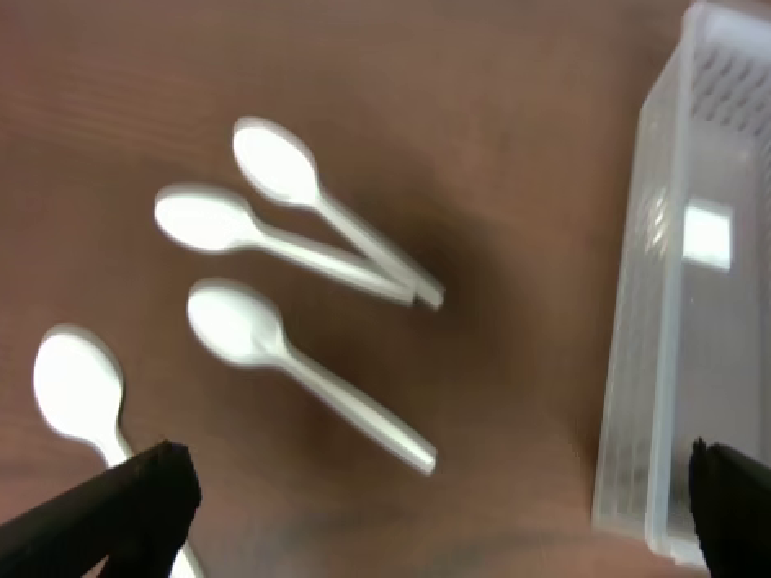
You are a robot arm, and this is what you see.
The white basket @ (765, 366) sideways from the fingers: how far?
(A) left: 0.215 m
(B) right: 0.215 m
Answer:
B
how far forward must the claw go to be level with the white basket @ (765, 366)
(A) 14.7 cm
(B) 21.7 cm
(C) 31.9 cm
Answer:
B
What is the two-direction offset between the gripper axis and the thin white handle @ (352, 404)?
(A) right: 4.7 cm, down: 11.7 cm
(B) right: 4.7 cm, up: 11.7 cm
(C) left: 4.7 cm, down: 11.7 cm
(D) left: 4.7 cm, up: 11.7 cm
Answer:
C
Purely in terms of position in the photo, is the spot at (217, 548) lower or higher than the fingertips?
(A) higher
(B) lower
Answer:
B
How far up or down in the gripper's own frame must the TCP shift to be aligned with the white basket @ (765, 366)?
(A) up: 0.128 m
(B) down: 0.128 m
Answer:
B
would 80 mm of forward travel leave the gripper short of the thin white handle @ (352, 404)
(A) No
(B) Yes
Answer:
B
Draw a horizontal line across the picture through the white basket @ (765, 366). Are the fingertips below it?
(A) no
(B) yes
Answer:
B
